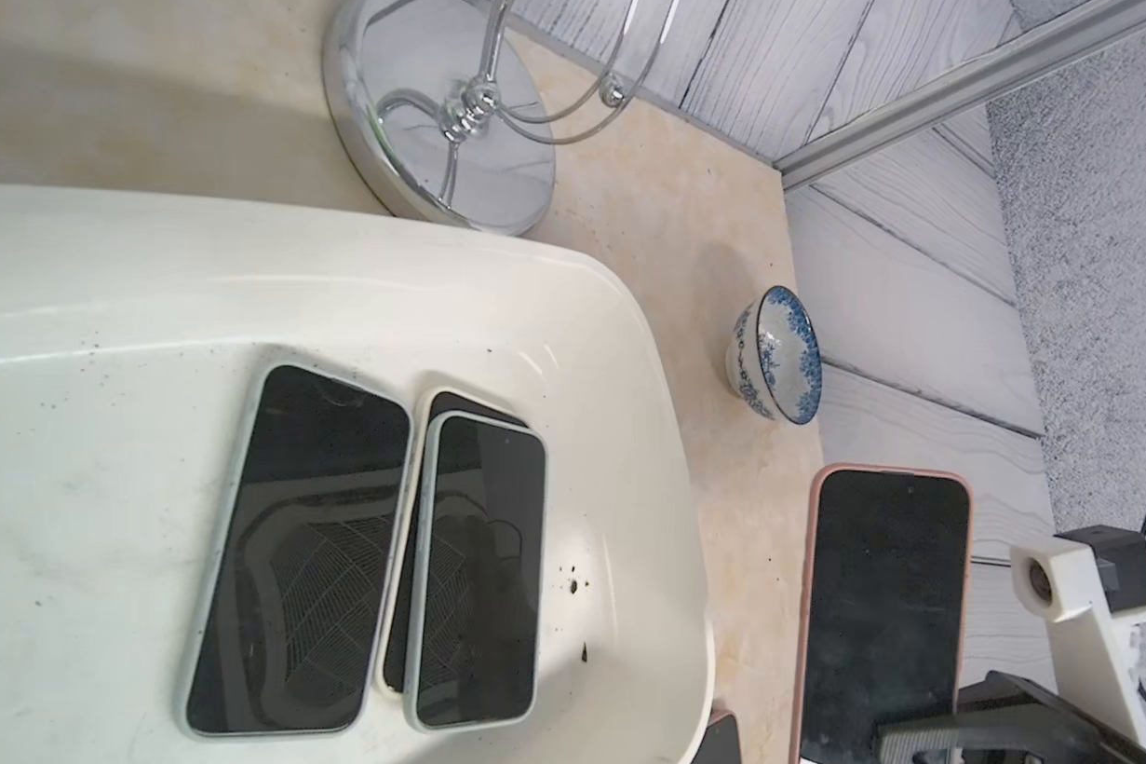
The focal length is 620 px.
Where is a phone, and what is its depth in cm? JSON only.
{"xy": [883, 598], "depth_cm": 25.4}
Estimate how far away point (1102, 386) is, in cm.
61.8
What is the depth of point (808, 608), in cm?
25.7
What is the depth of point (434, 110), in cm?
34.4
